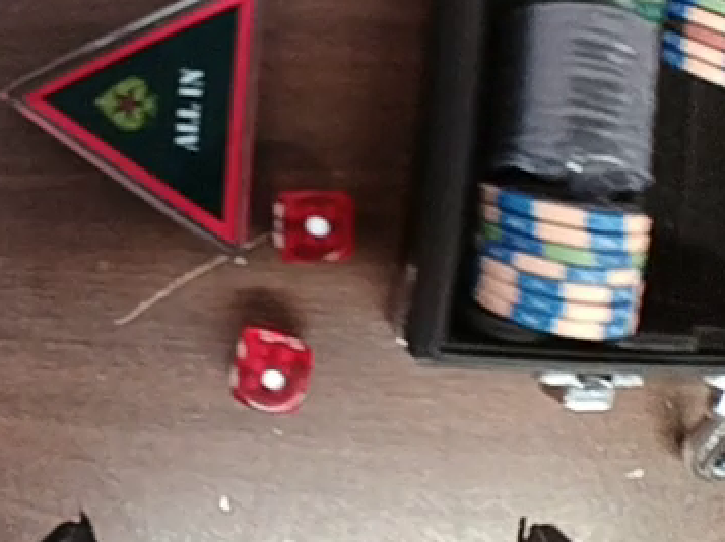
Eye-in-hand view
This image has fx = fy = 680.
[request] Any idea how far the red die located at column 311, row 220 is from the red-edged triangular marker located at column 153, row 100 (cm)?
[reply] 5
